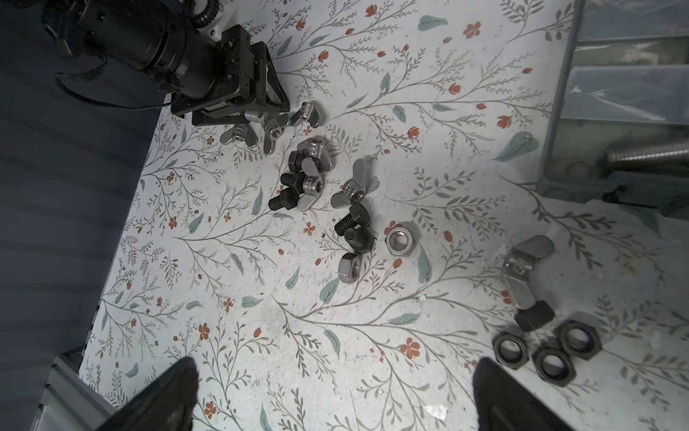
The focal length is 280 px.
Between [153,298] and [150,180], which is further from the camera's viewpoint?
[150,180]

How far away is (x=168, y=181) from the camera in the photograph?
430 millimetres

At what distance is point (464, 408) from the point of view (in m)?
0.210

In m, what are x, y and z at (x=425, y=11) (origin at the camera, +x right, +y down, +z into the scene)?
(0.088, -0.208, 0.304)

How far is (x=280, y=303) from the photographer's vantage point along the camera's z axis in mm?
297

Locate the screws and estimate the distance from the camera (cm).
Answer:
(285,197), 29.8 cm

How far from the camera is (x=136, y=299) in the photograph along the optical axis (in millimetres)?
398

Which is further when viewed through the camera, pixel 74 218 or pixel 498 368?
pixel 74 218

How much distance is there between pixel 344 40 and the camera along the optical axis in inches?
13.52

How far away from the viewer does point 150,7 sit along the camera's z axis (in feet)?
0.680

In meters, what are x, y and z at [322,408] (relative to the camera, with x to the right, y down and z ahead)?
(-0.020, 0.164, 0.253)

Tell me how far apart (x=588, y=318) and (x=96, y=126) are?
694 millimetres

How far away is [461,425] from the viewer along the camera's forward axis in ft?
0.684

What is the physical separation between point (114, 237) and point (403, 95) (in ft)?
1.865

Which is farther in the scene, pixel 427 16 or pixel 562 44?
pixel 427 16

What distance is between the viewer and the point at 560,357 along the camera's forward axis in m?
0.189

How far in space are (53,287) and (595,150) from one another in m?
0.726

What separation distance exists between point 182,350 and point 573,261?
0.409 m
